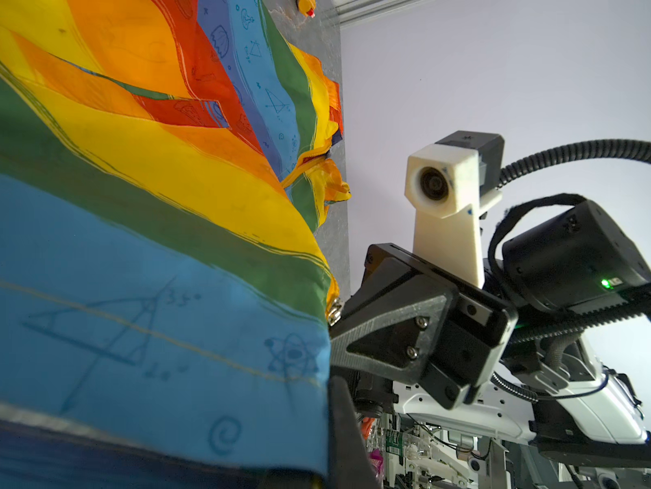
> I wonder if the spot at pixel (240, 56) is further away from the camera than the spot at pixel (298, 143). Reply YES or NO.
NO.
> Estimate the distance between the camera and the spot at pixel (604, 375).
283 mm.
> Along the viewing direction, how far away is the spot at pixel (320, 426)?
69 mm.
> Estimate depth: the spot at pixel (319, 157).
425 mm.
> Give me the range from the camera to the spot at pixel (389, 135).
730 mm.
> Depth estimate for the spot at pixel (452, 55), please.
671 mm.
